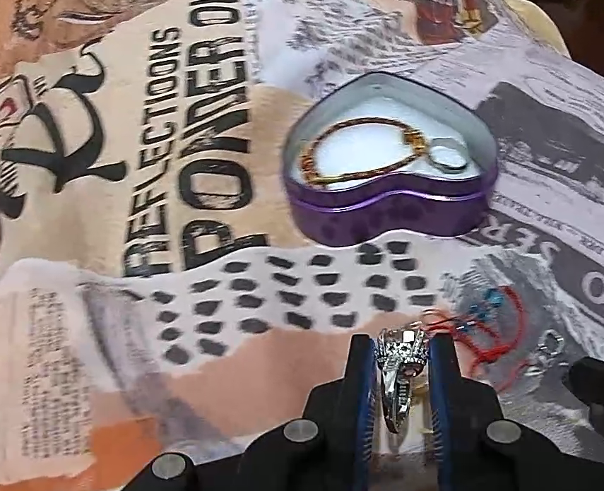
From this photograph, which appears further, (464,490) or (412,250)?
(412,250)

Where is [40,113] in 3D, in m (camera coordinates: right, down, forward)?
(-0.174, -0.080, 0.234)

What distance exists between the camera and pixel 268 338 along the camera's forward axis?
0.515 ft

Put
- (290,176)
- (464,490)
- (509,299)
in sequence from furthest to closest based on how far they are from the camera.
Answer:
1. (290,176)
2. (509,299)
3. (464,490)

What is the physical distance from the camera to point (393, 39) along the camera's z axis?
12.47 inches

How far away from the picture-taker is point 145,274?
7.28 inches

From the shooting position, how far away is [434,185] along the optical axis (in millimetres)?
175

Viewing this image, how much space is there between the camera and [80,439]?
11.7cm

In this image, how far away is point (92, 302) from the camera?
15.9 centimetres

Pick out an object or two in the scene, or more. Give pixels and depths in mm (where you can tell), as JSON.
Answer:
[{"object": "silver ring", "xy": [398, 360]}, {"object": "purple heart-shaped tin", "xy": [404, 201], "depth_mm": 184}, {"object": "printed blanket", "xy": [121, 222], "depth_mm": 203}, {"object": "beaded bracelet", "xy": [365, 152]}]

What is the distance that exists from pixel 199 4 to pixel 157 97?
108mm

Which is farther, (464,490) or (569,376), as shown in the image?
(569,376)

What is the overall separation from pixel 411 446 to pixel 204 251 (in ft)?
0.397

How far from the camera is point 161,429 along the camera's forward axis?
0.124 meters

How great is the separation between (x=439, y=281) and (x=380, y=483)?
8.9 centimetres

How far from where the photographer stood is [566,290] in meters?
0.163

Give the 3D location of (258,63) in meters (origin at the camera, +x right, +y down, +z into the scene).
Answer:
(-0.034, -0.119, 0.271)

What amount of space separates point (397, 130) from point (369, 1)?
0.745ft
